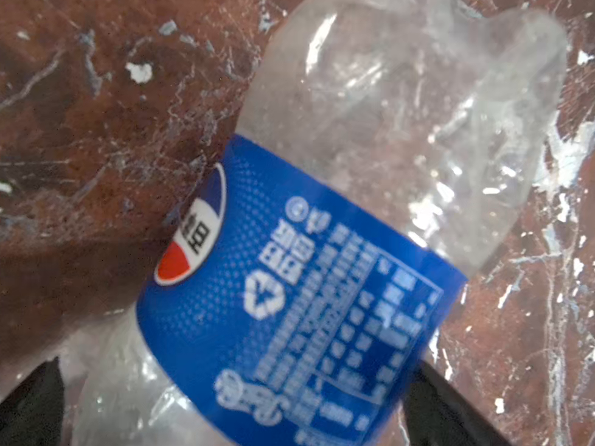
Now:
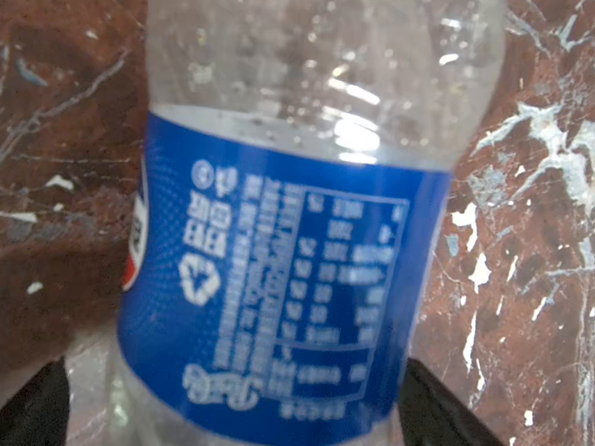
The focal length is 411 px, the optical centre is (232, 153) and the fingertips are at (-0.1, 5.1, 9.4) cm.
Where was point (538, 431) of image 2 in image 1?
[510, 418]
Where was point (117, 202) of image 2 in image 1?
[59, 204]
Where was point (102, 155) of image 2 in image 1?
[40, 157]
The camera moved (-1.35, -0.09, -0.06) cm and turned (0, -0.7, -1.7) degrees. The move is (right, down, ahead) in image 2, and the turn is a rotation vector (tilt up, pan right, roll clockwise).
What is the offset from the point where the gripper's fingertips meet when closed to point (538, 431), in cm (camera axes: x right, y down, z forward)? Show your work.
Match in image 1: (510, 418)
Lens distortion: small
Corrected for the turn = (510, 418) rotated by (0, 0.7, 1.7) degrees = (509, 428)
Parallax in x = 509 - 538 = -29 px
Pixels from centre = 509 - 232 = 277 px
Depth = (focal length * move right - pixels from centre * move ahead) / parallax = (411 * (-1.35) - 277 * (-0.06)) / (-29) = (-554.85 - (-16.62)) / (-29) = -538.23 / (-29) = 18.6 cm
Right of the camera ≈ 13.9 cm
Down from the camera ≈ 11.8 cm
From the fingertips = (right, down, depth) - fingertips = (13.9, 11.8, 18.6) - (-0.1, 5.1, 9.4) = (14.0, 6.7, 9.2) cm
Would the fingertips close on that exact spot? no
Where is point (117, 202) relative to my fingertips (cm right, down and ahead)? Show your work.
Match in image 1: (59, 204)
Lens distortion: small
Corrected for the turn = (59, 204) rotated by (0, 0.7, 1.7) degrees = (63, 199)
Parallax in x = 63 - 117 = -54 px
Pixels from centre = 63 - 232 = -169 px
Depth = (focal length * move right - pixels from centre * move ahead) / parallax = (411 * (-1.35) - (-169) * (-0.06)) / (-54) = (-554.85 - 10.14) / (-54) = -564.99 / (-54) = 10.5 cm
Right of the camera = (x - centre x) * depth / focal length = (117 - 232) * 10.5 / 411 = -2.9 cm
Down from the camera = (y - centre y) * depth / focal length = (202 - 153) * 10.5 / 411 = 1.3 cm
From the fingertips = (right, down, depth) - fingertips = (-2.9, 1.3, 10.5) - (-0.1, 5.1, 9.4) = (-2.8, -3.8, 1.1) cm
Would the fingertips close on that exact spot? no
